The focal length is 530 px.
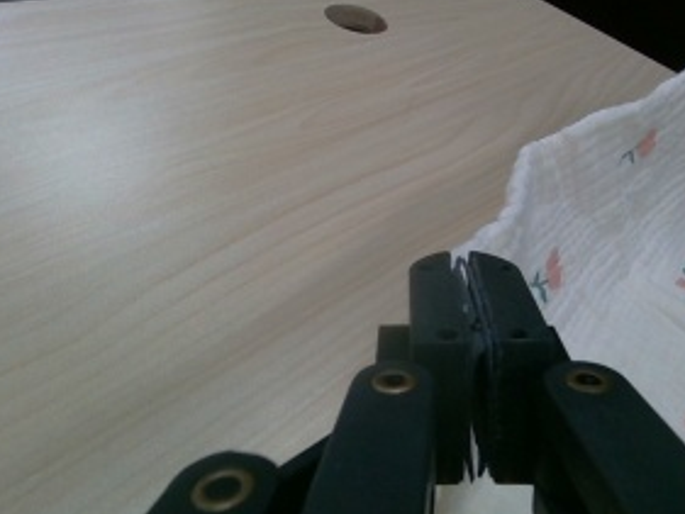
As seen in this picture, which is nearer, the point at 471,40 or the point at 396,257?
the point at 396,257

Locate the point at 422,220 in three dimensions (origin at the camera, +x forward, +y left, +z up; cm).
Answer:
(26.5, -4.1, 1.8)

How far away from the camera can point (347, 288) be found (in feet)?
0.74

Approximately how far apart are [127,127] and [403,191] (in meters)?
0.14

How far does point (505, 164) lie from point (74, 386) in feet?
0.81

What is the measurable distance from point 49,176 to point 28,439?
12.2cm

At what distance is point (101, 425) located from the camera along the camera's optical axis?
0.571 feet

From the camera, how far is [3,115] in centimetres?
26.8

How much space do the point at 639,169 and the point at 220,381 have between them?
0.21 m

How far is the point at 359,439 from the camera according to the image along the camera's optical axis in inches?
2.43

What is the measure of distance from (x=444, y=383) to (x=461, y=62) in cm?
37.1

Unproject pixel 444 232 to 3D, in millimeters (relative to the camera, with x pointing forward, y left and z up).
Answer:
(261, -52, 12)

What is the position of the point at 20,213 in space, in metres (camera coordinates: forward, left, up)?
(0.229, 0.127, 0.017)

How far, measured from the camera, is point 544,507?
2.78 inches

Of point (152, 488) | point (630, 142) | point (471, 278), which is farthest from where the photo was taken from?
point (630, 142)

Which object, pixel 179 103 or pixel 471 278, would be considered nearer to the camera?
pixel 471 278

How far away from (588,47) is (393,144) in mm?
296

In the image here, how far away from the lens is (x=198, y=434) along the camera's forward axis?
17.6 cm

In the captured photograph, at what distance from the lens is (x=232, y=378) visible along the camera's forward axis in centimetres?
19.1

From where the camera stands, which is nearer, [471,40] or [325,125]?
[325,125]

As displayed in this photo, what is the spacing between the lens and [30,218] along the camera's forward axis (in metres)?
0.23

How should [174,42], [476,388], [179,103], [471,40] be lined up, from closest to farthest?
[476,388] → [179,103] → [174,42] → [471,40]

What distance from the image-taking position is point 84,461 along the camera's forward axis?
166 mm
